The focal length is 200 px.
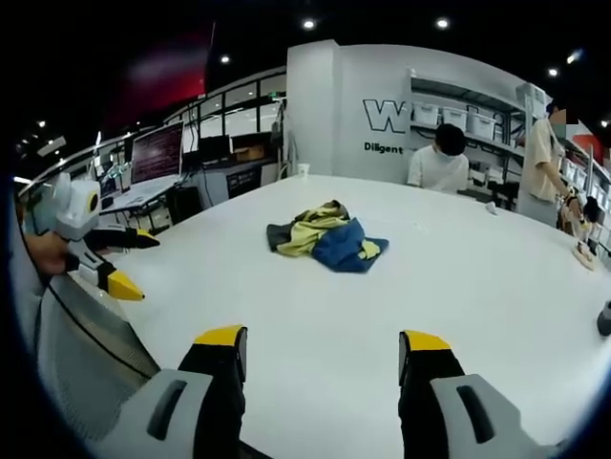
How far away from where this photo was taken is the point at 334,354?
21.3cm

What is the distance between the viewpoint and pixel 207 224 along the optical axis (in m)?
0.566

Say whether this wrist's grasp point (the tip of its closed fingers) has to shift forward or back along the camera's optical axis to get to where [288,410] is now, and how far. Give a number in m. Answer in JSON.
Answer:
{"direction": "forward", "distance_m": 0.020}

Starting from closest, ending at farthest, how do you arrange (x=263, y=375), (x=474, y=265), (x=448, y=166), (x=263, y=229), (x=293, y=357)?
(x=263, y=375)
(x=293, y=357)
(x=474, y=265)
(x=263, y=229)
(x=448, y=166)

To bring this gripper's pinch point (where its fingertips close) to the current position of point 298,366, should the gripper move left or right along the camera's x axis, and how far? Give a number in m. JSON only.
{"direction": "left", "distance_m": 0.031}

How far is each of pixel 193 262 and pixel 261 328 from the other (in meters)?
0.245

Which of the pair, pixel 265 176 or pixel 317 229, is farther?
pixel 265 176

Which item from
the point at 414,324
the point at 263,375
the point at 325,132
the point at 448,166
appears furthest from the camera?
the point at 325,132

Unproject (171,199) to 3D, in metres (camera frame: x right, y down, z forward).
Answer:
(-1.954, -0.537, 2.184)

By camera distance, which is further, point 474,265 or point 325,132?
point 325,132

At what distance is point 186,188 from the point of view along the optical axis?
221.4 cm

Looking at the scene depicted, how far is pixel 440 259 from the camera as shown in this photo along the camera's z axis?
383mm

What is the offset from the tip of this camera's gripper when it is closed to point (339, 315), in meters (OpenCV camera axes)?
(0.022, 0.051, 0.141)

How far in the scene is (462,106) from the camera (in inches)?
66.00

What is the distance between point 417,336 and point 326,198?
2.296ft

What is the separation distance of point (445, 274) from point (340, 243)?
0.228 m

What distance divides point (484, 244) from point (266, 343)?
0.599m

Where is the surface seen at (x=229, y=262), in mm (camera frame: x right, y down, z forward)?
(-175, 47, 382)

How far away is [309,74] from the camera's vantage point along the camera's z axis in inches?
82.68

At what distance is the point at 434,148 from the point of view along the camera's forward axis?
1.107 meters

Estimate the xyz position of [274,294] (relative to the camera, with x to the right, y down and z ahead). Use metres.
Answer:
(-0.065, 0.087, 0.307)

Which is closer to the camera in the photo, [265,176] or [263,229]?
[263,229]

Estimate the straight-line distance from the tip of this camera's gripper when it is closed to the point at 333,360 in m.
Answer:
0.117

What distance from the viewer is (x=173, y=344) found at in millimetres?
200

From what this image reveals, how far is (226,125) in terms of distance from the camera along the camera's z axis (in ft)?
11.837

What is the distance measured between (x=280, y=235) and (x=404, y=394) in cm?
43.0

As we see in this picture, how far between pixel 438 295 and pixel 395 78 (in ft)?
9.499
